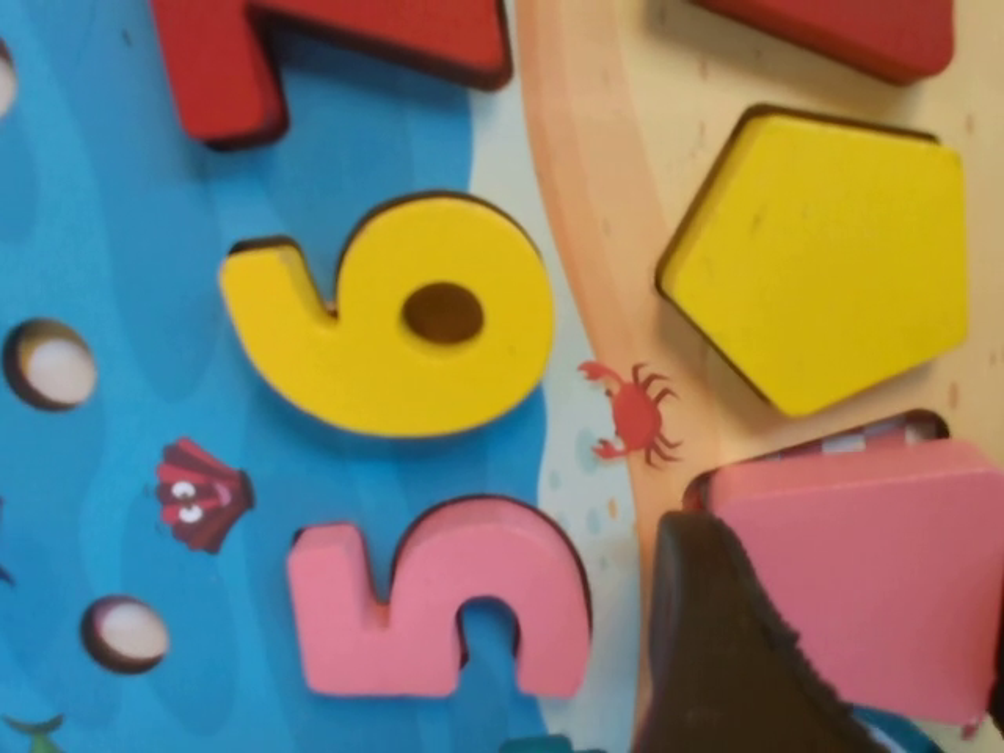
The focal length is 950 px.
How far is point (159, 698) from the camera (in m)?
0.136
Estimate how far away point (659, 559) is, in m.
0.116
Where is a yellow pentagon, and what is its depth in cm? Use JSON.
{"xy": [816, 275], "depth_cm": 11.1}
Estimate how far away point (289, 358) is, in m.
0.114
